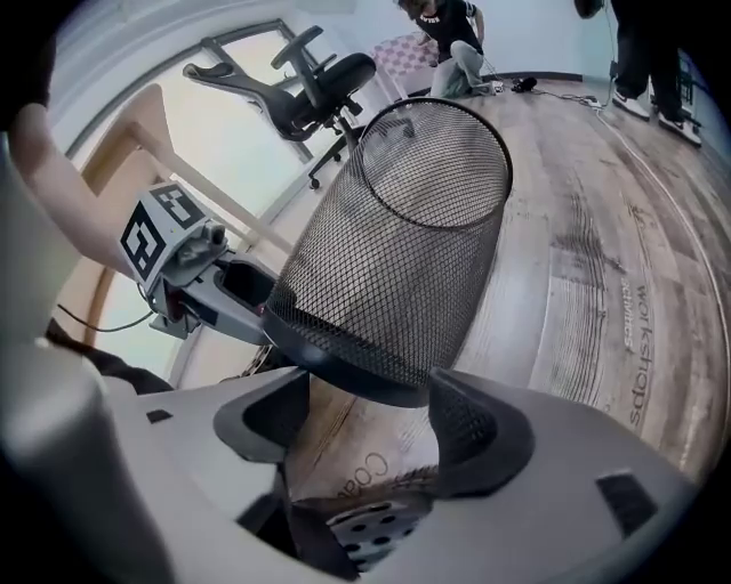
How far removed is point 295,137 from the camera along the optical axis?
691mm

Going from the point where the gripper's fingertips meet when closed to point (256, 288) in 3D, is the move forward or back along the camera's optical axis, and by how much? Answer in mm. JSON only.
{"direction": "forward", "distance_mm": 96}

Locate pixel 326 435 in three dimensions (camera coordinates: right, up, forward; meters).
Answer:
(-0.067, -0.240, 0.224)

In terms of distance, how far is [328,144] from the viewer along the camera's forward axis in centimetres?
144.4

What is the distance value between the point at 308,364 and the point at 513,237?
335mm

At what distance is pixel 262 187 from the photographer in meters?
1.258

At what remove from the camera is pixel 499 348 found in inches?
7.00

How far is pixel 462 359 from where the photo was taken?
0.642 feet

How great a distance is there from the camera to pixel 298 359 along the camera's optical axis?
88 mm

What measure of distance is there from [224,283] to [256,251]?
0.897m

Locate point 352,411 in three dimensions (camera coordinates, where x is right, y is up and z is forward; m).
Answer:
(-0.023, -0.189, 0.229)

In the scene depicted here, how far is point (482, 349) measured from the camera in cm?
18.8

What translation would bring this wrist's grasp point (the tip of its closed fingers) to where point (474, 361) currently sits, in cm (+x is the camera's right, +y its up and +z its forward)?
(14.2, -4.0, 8.1)

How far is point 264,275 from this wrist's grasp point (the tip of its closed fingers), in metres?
0.173

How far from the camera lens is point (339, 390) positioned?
0.842ft

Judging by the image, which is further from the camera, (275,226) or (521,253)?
(275,226)

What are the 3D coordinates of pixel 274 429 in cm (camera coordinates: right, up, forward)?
(-4.0, -6.1, 5.6)

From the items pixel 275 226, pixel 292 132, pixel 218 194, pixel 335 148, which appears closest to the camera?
pixel 218 194

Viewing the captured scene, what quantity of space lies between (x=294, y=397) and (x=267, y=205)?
146.2 cm

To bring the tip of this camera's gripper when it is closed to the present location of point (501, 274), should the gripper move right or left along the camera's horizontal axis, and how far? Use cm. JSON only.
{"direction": "right", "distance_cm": 20.7}

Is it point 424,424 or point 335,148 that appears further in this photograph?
point 335,148

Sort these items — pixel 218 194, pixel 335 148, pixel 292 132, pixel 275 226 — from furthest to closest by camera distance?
1. pixel 275 226
2. pixel 335 148
3. pixel 292 132
4. pixel 218 194

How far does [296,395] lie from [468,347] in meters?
0.210

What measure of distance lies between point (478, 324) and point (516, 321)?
52mm

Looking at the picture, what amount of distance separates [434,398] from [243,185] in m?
1.767

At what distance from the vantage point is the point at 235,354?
44.8cm
